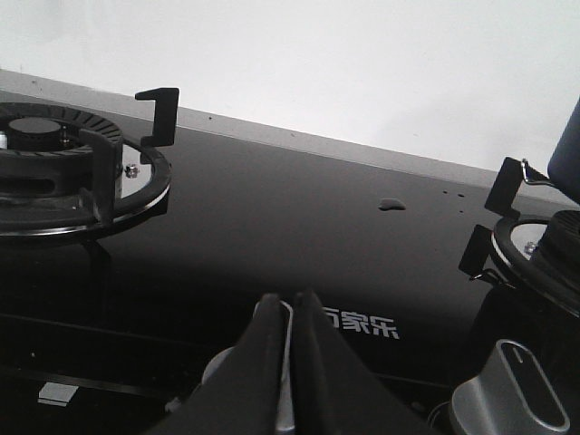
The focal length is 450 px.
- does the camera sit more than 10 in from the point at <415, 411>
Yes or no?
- No.
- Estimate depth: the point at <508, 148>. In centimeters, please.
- Around 57.6 cm.
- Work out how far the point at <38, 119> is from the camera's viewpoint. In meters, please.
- Around 0.311 m.
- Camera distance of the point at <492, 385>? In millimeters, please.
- Around 176 mm.
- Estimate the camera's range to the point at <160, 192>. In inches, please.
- Around 12.4 in.
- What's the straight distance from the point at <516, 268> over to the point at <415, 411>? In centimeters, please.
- Around 17.3 cm.
